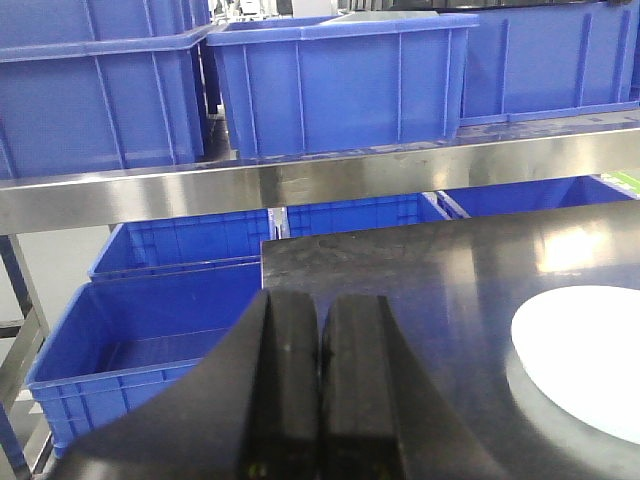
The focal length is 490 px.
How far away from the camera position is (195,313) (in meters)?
1.23

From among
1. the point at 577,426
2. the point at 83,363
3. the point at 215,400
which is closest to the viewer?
the point at 215,400

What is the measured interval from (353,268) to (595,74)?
552 millimetres

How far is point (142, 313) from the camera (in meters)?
1.21

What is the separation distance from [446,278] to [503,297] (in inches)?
2.45

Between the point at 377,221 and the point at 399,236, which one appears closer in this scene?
the point at 399,236

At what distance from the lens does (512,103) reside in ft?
2.64

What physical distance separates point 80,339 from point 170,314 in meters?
0.22

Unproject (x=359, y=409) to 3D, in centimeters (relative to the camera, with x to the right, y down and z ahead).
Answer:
(0.8, 2.9, 7.7)

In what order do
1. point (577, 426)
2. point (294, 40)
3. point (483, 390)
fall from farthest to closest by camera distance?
point (294, 40) > point (483, 390) > point (577, 426)

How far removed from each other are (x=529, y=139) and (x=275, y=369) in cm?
63.9

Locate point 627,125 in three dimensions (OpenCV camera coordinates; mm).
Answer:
(433, -127, 676)

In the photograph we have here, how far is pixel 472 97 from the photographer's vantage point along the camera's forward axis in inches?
31.22

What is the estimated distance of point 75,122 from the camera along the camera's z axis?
0.63 metres

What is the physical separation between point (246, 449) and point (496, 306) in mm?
467

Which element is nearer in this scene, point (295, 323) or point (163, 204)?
point (295, 323)

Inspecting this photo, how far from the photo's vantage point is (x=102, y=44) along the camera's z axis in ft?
1.91

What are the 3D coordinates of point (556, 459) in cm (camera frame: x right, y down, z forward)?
(16.2, 15.7, 32.5)

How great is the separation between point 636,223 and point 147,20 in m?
0.65

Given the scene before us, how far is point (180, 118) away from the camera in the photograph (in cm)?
64.4

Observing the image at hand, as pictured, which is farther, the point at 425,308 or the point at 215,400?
the point at 425,308

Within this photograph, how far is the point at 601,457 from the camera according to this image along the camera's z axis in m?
0.32

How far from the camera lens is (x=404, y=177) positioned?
25.42 inches
